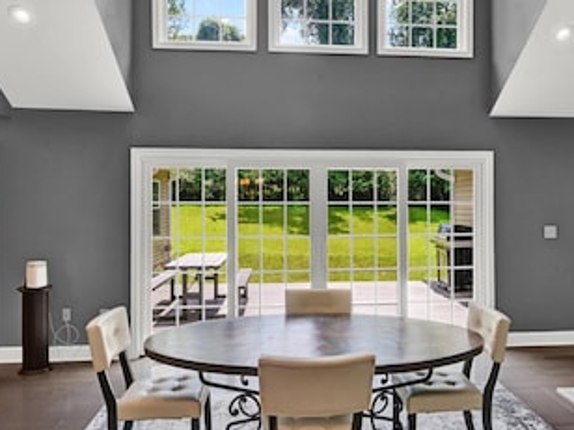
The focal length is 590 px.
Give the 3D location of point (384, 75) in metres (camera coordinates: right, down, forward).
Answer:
(0.98, -1.39, 5.78)

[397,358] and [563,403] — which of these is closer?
[397,358]

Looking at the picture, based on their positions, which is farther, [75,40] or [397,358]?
[75,40]

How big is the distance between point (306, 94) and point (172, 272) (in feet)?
7.18

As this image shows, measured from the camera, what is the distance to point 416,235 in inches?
233

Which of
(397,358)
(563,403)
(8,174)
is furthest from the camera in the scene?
(8,174)

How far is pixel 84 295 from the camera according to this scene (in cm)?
579

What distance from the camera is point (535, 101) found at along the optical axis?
5.55m

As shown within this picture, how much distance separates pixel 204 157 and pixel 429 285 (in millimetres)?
2591

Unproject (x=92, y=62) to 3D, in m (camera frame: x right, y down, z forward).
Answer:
(-1.58, -1.26, 5.00)

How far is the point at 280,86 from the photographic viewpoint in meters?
5.76

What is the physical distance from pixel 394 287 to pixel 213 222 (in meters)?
1.92

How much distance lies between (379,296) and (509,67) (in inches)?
99.5

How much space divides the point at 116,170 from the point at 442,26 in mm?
3511

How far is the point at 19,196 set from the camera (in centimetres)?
577

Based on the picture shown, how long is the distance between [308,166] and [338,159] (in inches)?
11.9

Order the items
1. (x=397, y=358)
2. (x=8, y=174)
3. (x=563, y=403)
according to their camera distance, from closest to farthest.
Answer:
(x=397, y=358), (x=563, y=403), (x=8, y=174)

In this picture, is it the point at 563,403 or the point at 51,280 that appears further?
the point at 51,280

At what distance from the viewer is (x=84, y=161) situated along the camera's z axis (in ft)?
19.0

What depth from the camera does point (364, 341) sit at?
3.15 metres

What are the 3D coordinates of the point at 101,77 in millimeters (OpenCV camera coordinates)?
(-1564, -1181, 5187)

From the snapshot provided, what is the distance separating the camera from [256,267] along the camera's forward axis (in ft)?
19.4

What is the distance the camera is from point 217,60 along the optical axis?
576 cm
